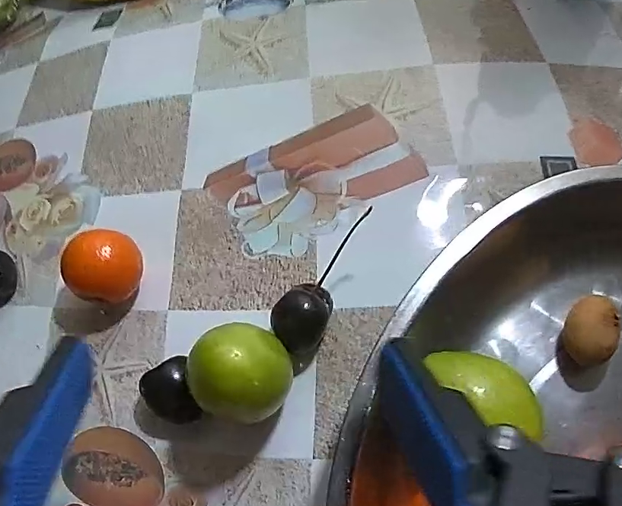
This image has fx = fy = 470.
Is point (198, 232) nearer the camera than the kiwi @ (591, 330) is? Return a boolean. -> false
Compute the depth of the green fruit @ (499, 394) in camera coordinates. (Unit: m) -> Depth: 0.139 meters.
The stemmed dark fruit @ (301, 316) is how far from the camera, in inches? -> Roughly 6.7 inches from the viewpoint.
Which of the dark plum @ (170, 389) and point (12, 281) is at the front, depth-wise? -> The dark plum @ (170, 389), by the look of it.
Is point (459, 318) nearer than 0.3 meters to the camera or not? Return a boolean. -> true
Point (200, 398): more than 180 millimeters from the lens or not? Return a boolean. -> false
